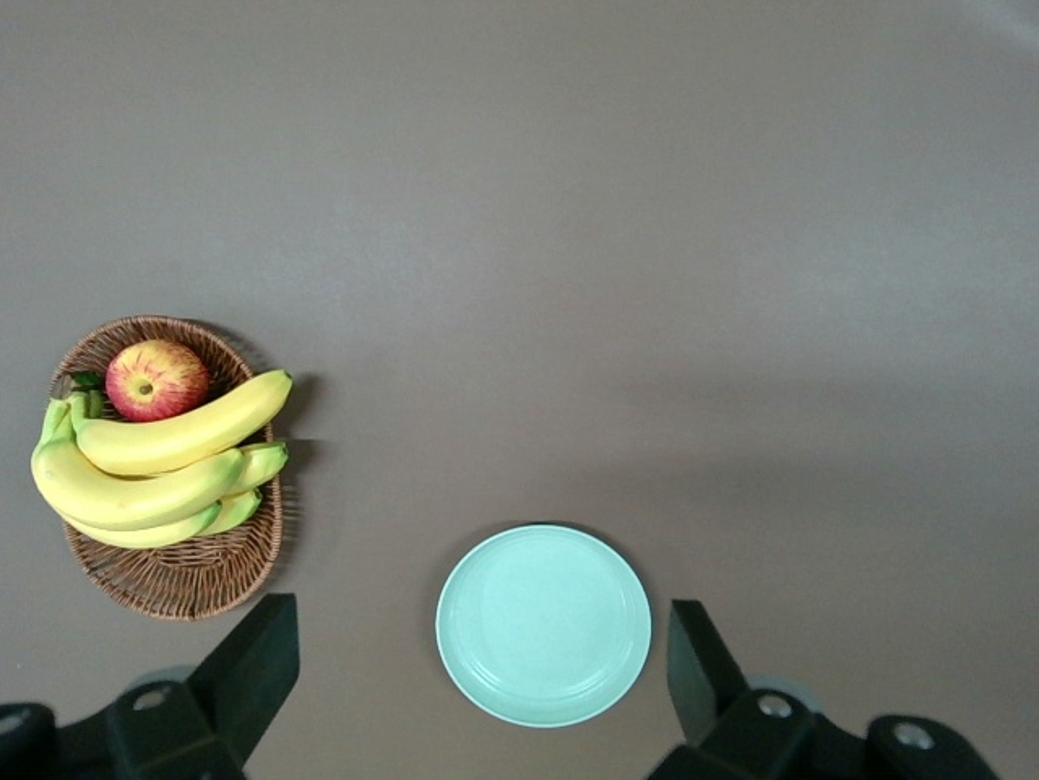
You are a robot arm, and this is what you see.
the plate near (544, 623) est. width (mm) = 201
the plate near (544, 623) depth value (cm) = 60.2
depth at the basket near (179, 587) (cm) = 59.5
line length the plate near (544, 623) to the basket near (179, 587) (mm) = 350
